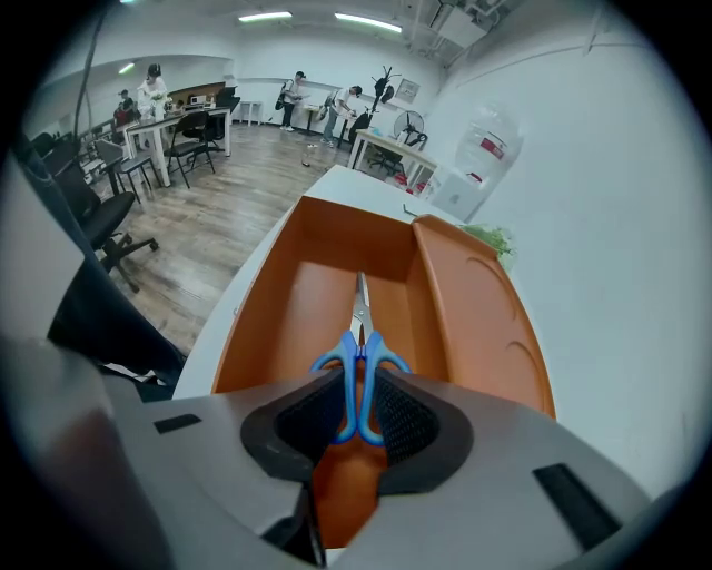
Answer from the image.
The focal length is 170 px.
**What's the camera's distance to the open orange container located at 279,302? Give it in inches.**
5.5

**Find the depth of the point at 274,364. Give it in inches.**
4.5

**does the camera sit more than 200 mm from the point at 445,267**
Nope

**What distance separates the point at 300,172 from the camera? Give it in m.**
1.979

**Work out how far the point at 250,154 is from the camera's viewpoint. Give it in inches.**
76.4

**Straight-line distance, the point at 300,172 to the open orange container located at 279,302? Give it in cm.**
251.3

